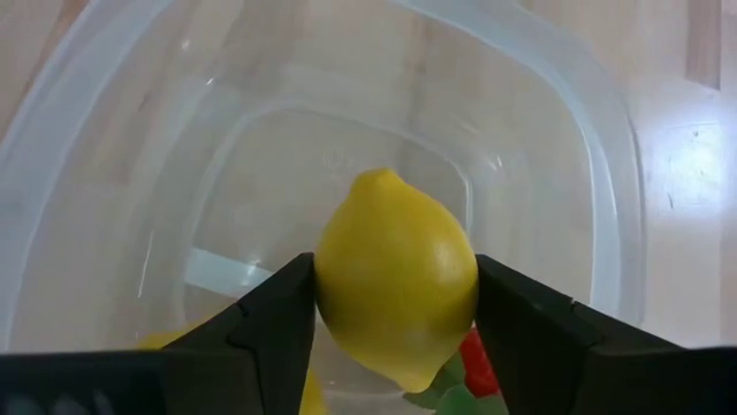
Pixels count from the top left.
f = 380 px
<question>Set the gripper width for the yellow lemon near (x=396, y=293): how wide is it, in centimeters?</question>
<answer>4.5 centimeters or so.</answer>
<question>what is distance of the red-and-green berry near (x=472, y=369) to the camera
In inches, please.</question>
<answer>About 4.6 inches from the camera.</answer>
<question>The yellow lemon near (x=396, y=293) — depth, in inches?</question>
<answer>Looks like 3.5 inches.</answer>
